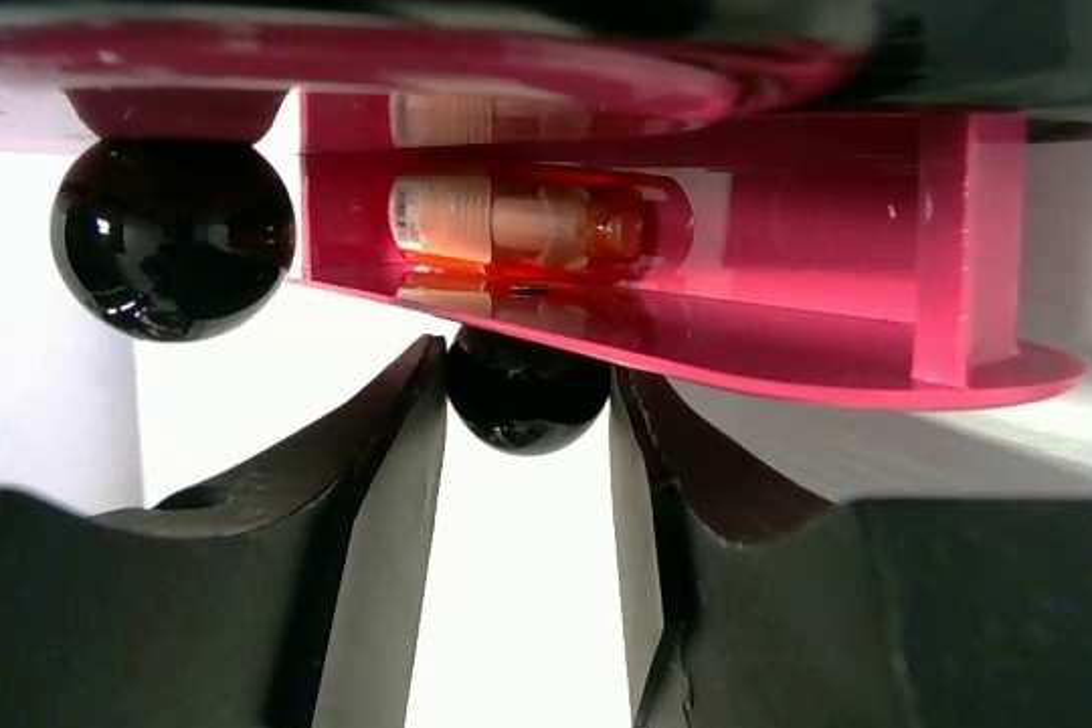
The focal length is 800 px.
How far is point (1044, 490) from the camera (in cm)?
11.5
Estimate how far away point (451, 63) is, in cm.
5.2
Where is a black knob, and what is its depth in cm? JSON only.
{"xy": [170, 231], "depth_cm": 11.1}
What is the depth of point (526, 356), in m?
0.137
